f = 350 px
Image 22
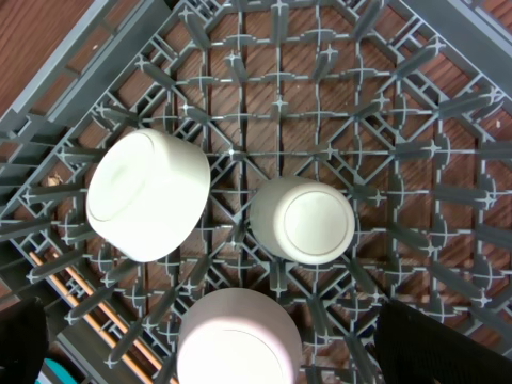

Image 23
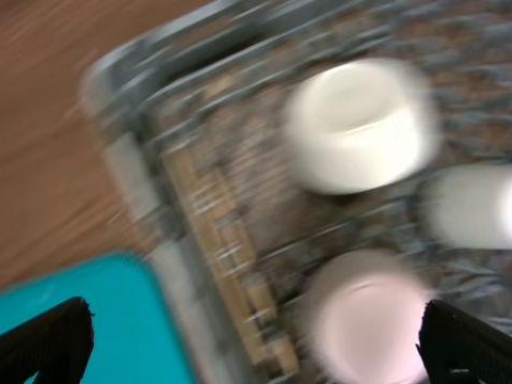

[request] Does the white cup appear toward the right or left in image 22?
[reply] left
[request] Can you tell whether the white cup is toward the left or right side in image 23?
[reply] right
